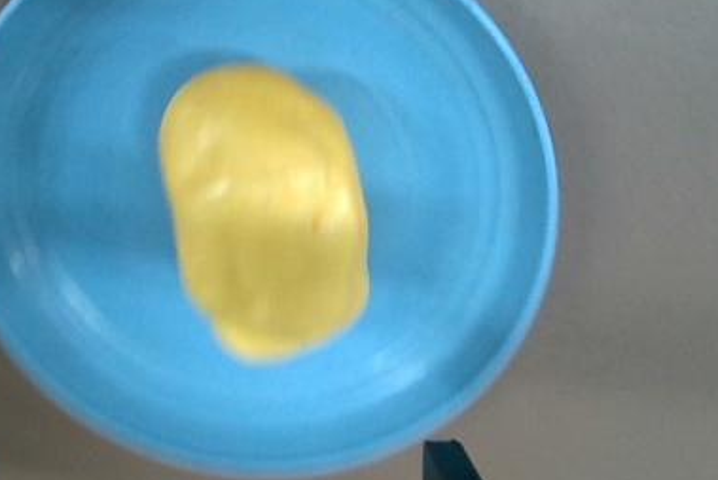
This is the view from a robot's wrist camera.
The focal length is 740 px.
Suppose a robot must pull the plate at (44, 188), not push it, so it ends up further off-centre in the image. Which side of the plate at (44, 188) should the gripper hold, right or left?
left
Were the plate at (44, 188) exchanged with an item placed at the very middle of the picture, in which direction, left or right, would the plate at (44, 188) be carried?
right
